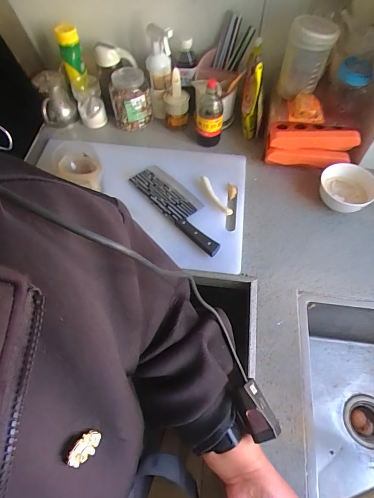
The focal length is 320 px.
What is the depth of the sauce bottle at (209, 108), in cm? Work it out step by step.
Endpoints: (209, 79), (209, 147)
Actual size: about 17.9 cm
Size in the image = 147 - 79 = 68 px
Depth = focal length * actual size / size in the image = 320 * 17.9 / 68 = 84.2 cm
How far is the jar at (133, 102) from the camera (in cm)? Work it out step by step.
Endpoints: (126, 66), (137, 130)
Actual size: about 18.2 cm
Size in the image = sqrt((137 - 126)^2 + (130 - 66)^2) = 65 px
Depth = focal length * actual size / size in the image = 320 * 18.2 / 65 = 89.6 cm
